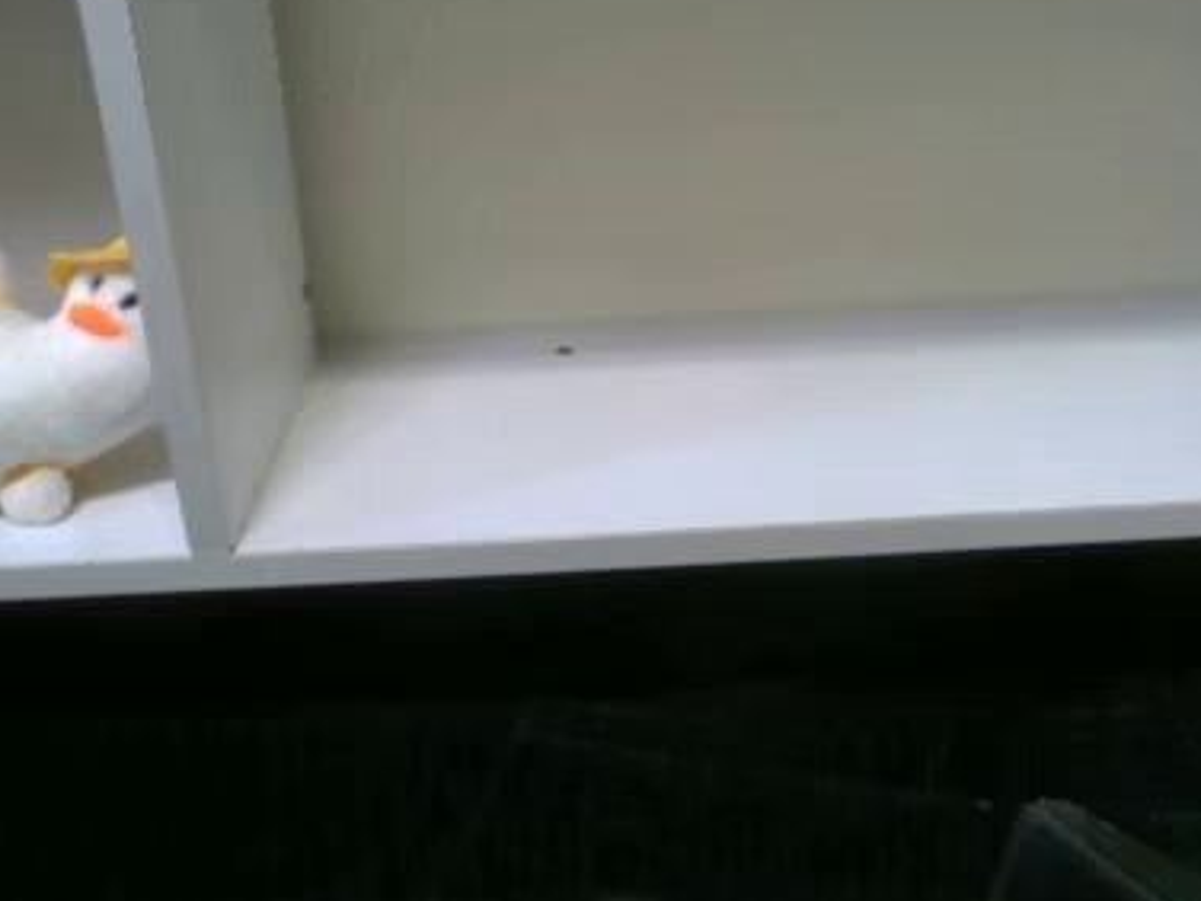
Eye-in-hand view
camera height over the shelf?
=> The camera is at 0.17 meters.
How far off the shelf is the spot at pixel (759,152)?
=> It's 0.07 meters up.
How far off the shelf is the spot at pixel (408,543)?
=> It's 0.00 meters up.
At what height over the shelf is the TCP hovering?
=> The tips are 0.09 meters up.
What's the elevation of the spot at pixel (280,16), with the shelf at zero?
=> Its height is 0.13 meters.
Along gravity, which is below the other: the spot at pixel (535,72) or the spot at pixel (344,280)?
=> The spot at pixel (344,280) is lower.
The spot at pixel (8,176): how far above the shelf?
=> Its height is 0.08 meters.
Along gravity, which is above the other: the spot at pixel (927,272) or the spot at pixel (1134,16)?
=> The spot at pixel (1134,16) is higher.
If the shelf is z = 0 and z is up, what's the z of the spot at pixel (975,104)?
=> Its height is 0.08 meters.
